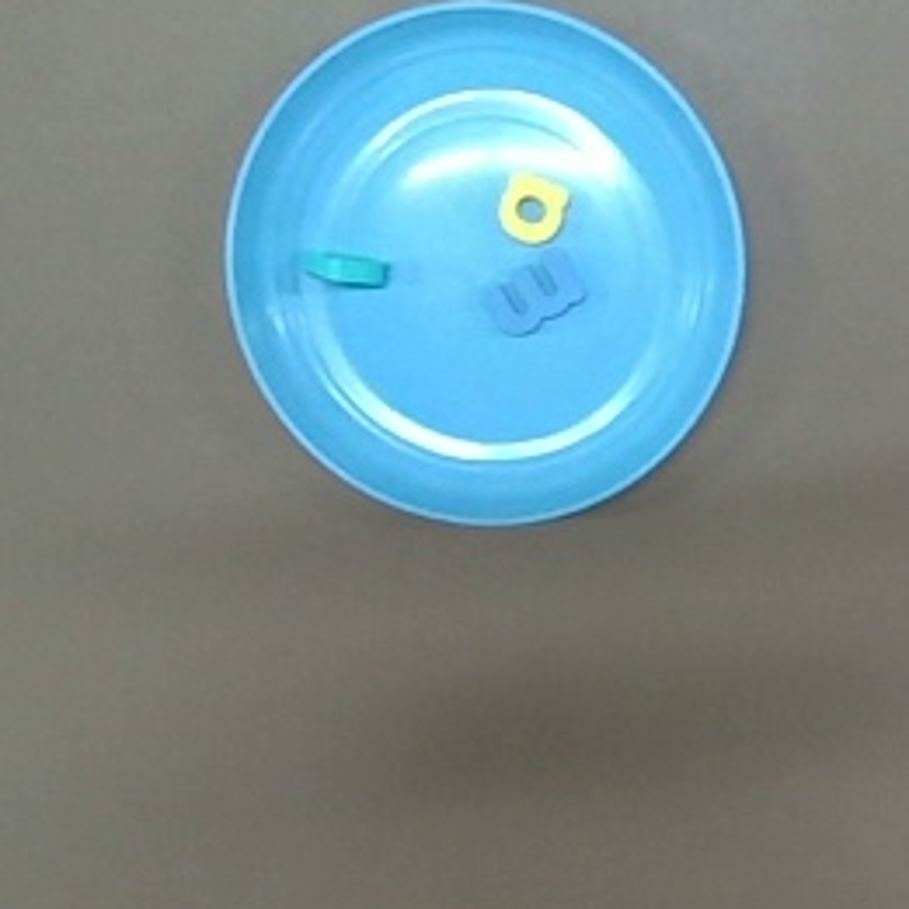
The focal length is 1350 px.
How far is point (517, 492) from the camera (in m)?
0.54
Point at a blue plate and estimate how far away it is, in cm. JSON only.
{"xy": [489, 266], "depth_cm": 53.2}
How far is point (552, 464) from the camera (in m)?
0.54
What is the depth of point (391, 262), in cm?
53.0
